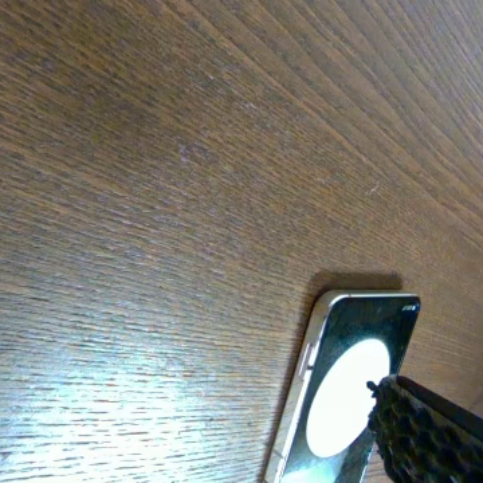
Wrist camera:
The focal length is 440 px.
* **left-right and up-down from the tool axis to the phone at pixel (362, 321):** 75 mm right, then 34 mm down
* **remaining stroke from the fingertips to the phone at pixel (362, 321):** 74 mm
